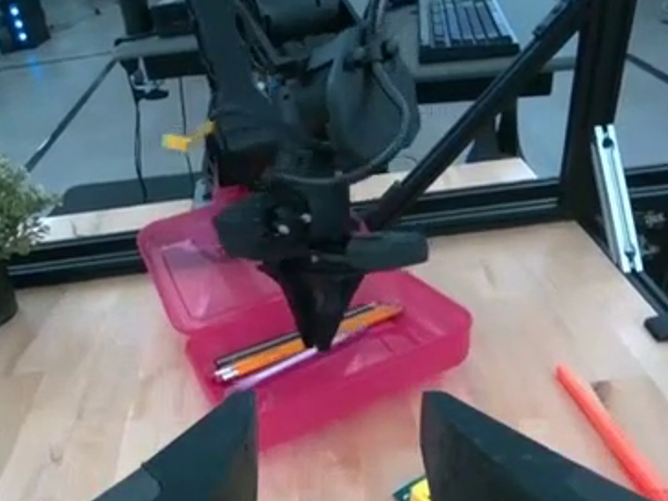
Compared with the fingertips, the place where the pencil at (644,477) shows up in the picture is lower.
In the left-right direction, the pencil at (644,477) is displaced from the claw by 0.22 m right.
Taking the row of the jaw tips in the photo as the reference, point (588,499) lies below it.
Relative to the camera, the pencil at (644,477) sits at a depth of 0.38 m.
